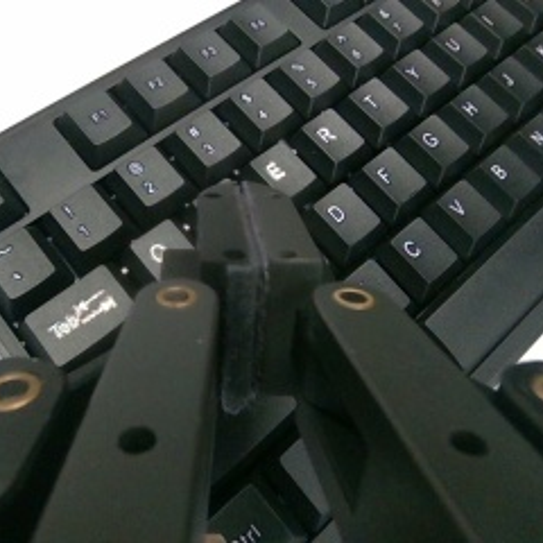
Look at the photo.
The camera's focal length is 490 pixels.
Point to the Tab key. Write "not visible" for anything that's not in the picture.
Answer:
(80,320)
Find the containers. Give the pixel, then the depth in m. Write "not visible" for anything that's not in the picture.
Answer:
not visible
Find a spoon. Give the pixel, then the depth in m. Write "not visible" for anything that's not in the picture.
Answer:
not visible
